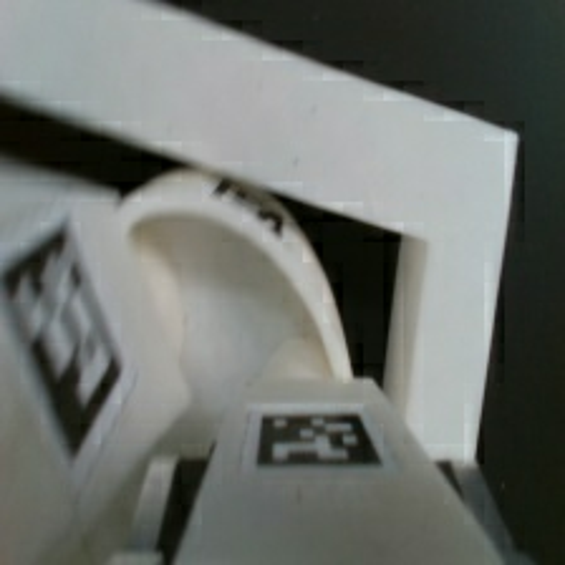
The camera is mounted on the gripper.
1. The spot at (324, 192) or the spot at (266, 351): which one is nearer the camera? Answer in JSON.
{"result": "spot at (324, 192)"}
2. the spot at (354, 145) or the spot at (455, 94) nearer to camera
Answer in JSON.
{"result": "spot at (354, 145)"}
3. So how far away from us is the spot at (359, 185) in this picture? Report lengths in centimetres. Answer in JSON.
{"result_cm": 10.9}
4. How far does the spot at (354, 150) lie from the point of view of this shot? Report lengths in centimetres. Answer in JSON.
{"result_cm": 10.9}
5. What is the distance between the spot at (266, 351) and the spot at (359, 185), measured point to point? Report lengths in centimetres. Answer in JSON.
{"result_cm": 4.7}
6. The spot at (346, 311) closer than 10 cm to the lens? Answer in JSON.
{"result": false}
